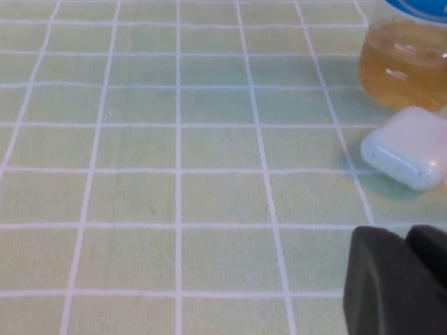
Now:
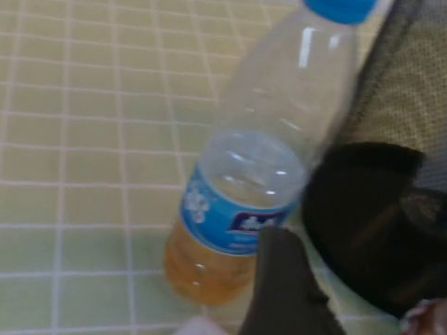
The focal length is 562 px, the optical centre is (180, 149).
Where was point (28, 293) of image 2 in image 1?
[227, 100]
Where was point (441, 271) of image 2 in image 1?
out of view
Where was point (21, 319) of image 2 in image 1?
[225, 117]
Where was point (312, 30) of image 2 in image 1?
out of view
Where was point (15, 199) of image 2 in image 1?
[200, 37]
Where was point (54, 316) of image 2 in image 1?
[256, 116]
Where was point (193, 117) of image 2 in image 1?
out of view
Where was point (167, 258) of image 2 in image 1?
[365, 67]
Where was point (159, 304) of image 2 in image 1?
[360, 109]
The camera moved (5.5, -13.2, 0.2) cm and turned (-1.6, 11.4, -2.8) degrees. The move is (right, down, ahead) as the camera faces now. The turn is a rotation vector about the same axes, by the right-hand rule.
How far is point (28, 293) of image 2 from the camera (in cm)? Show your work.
Match in image 1: (227, 100)
Lens distortion: small
With the camera's turn undone = (227, 100) rotated by (1.6, -11.4, 2.8) degrees = (118, 84)
Shift in y = 84 - 293 = -209 px
Pixels from centre = 84 - 149 = -65 px
Depth = (focal length * move down - pixels from centre * move ahead) / shift = (562 * (-13.2) - (-65) * 0.2) / (-209) = (-7418.4 - (-13)) / (-209) = -7405.4 / (-209) = 35.4 cm
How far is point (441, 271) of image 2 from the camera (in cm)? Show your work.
Match in image 1: out of view, so can't triangulate
Depth ~ 35.3 cm
